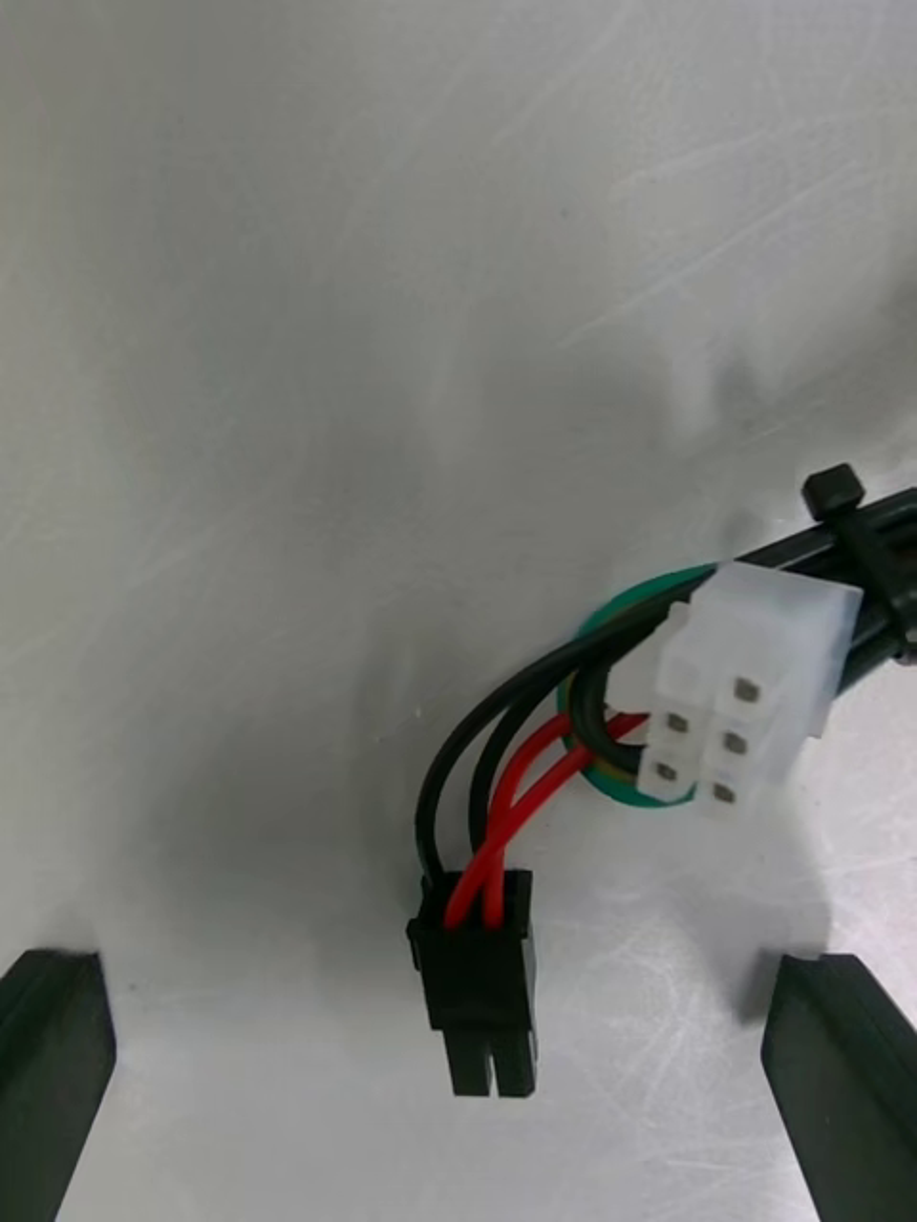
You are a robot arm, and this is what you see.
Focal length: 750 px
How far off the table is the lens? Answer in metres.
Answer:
0.083 metres
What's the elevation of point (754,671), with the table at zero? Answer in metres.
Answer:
0.035 metres
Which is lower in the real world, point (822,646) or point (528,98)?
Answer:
Point (528,98)
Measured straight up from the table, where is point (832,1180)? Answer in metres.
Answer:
0.023 metres
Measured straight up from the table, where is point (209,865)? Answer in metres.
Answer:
0.000 metres
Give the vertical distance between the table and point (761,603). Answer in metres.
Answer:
0.029 metres
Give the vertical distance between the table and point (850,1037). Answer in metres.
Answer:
0.020 metres
